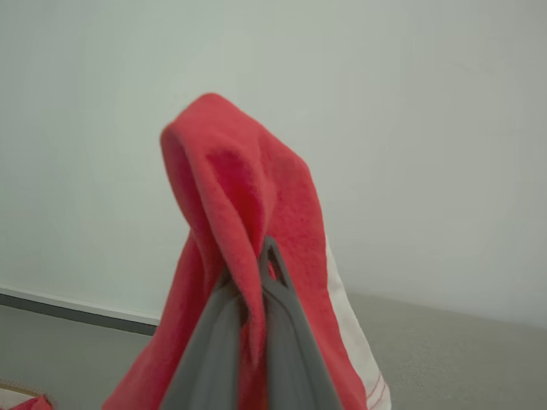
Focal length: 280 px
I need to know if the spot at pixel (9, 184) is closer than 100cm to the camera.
yep
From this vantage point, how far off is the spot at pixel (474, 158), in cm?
about 62.3cm
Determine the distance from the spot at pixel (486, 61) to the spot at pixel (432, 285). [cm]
about 50.5cm
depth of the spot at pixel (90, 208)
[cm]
about 64.6cm
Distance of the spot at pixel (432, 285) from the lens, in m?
about 0.698m
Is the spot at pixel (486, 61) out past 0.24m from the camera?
yep
